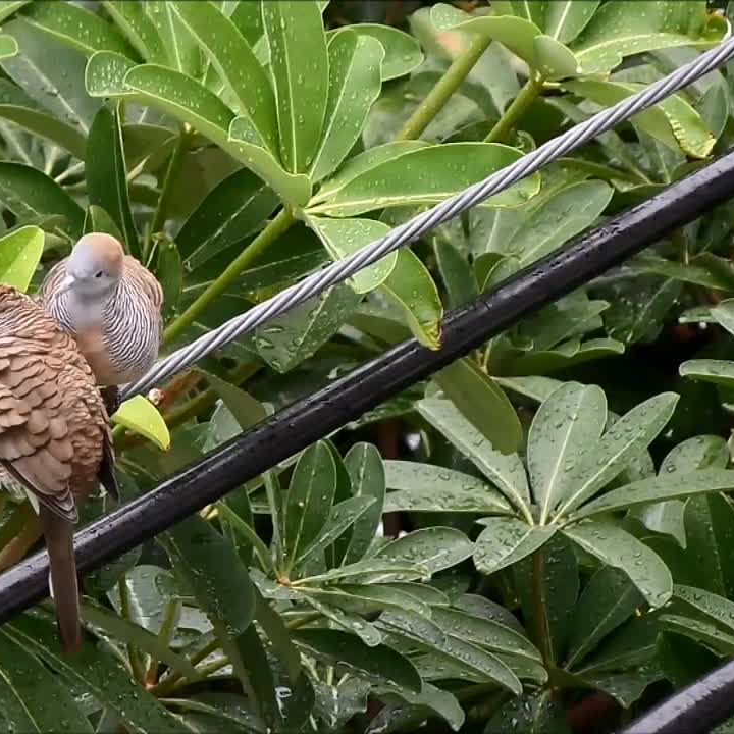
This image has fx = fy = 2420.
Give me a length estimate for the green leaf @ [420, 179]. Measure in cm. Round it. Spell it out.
eleven centimetres
